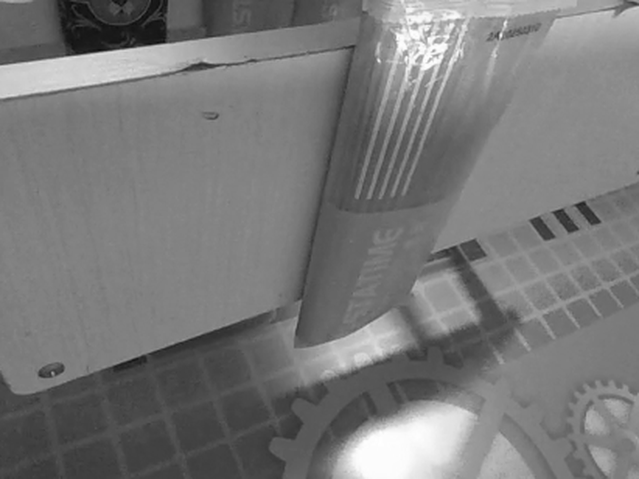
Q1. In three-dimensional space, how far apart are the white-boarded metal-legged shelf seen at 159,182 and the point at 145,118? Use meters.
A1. Roughly 0.036 m.

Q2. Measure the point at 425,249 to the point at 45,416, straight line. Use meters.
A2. Roughly 0.299 m.

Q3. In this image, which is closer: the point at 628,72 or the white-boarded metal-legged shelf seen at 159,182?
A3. The white-boarded metal-legged shelf seen at 159,182.

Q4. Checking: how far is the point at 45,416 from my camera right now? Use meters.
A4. Roughly 0.453 m.

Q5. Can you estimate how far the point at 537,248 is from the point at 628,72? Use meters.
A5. Roughly 0.365 m.

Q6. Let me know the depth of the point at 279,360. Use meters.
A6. Roughly 0.525 m.

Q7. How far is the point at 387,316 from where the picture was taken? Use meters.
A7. Roughly 0.579 m.

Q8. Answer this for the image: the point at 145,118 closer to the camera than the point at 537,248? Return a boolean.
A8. True

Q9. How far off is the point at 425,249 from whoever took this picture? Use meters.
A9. Roughly 0.353 m.

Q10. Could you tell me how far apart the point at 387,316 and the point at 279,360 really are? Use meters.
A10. Roughly 0.115 m.

